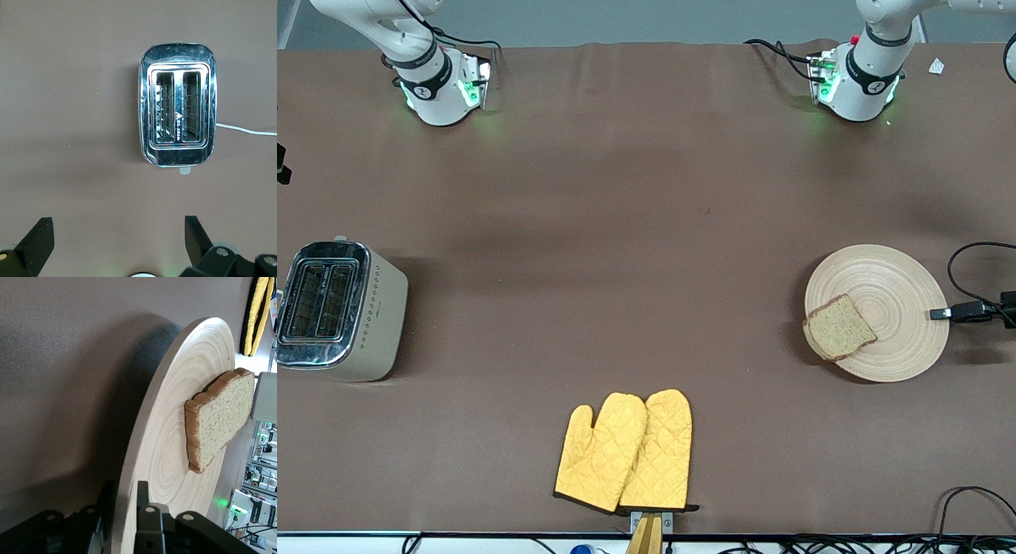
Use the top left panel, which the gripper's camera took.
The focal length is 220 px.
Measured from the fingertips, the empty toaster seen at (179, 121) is 32.3 centimetres away.
